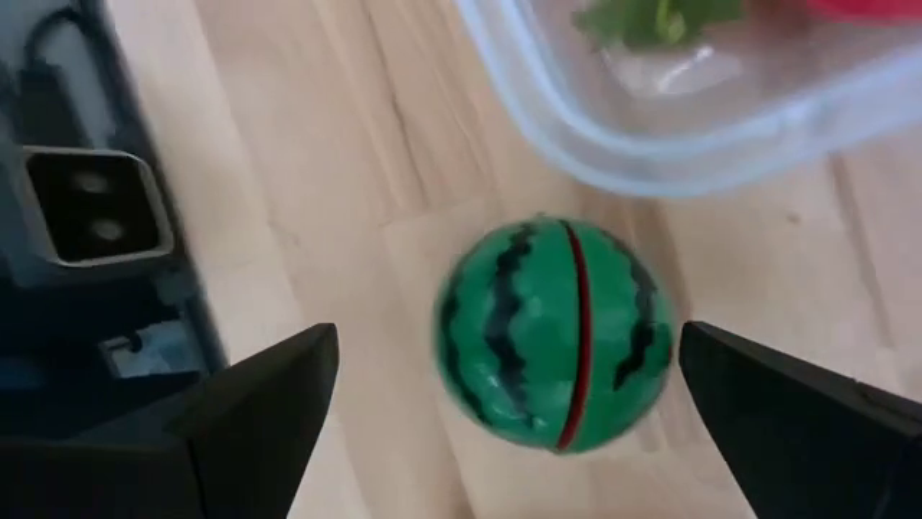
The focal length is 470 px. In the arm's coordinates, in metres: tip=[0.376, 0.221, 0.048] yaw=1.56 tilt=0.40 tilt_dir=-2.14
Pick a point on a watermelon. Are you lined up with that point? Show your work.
Watermelon: at (555, 330)
Where the gripper would land: (507, 340)
Offset right in the picture ≈ 0.012 m
Offset up in the picture ≈ 0.005 m
Picture right, in the arm's axes = (cos(yaw), sin(yaw)) = (cos(1.56), sin(1.56)) = (0.011, 1.000)
Picture up, in the arm's axes = (-sin(yaw), cos(yaw)) = (-1.000, 0.011)
Move = offset right · picture right + offset up · picture up = 0.012 · (0.011, 1.000) + 0.005 · (-1.000, 0.011) = (-0.005, 0.012) m
Goal = tip + move = (0.376, 0.221) + (-0.005, 0.012) = (0.371, 0.233) m
Distance to move = √((-0.005)² + 0.012²) = 0.013 m
Lined up (within 0.02 m)? 0.013 < 0.02, so yes
